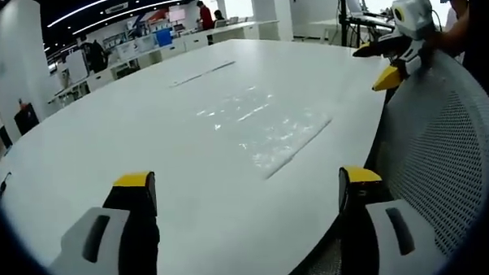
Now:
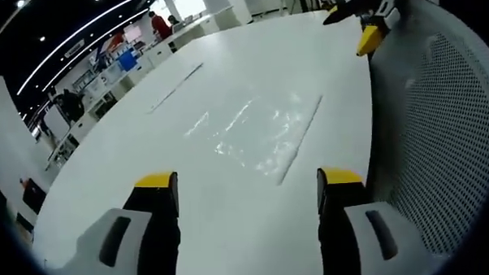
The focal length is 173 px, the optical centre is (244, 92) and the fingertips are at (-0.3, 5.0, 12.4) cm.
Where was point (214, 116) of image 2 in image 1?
[228, 107]
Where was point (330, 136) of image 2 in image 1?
[327, 152]
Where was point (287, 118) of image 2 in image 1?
[294, 127]
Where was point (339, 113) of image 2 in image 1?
[342, 136]
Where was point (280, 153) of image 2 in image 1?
[277, 153]
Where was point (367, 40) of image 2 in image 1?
[385, 78]
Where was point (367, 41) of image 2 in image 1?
[385, 78]
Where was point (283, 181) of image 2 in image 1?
[270, 177]
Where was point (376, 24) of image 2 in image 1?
[397, 66]
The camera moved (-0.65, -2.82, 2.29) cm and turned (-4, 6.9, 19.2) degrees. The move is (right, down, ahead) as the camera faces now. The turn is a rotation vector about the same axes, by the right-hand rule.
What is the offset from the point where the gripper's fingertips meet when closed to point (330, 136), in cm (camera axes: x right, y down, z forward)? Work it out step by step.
Same point in image 1: (327, 152)
Lens distortion: large, but it mostly cancels out here
Corrected for the turn = (327, 152) rotated by (4, -6.9, -19.2) degrees = (314, 111)
Shift in y = 111 − 136 = -25 px
Pixels from centre = 111 − 92 = 19 px
Depth = (focal length × move down − pixels from centre × move ahead) / shift = (173 × (-2.82) − 19 × 2.29) / (-25) = (-487.86 − 43.51) / (-25) = -531.37 / (-25) = 21.3 cm
Right of the camera ≈ 11.9 cm
Down from the camera ≈ 6.1 cm
Offset = (right, down, depth) − fingertips = (11.9, 6.1, 21.3) − (-0.3, 5.0, 12.4) = (12.2, 1.1, 8.9) cm
Between the fingers? no
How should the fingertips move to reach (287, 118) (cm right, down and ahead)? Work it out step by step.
Same point in image 1: (294, 127)
Lens distortion: small
Corrected for the turn = (294, 127) rotated by (4, -6.9, -19.2) degrees = (278, 100)
Shift in y = 100 − 118 = -18 px
Pixels from centre = 100 − 92 = 8 px
Depth = (focal length × move down − pixels from centre × move ahead) / shift = (173 × (-2.82) − 8 × 2.29) / (-18) = (-487.86 − 18.32) / (-18) = -506.18 / (-18) = 28.1 cm
Right of the camera ≈ 7.2 cm
Down from the camera ≈ 4.4 cm
Offset = (right, down, depth) − fingertips = (7.2, 4.4, 28.1) − (-0.3, 5.0, 12.4) = (7.5, -0.6, 15.7) cm
Between the fingers? no
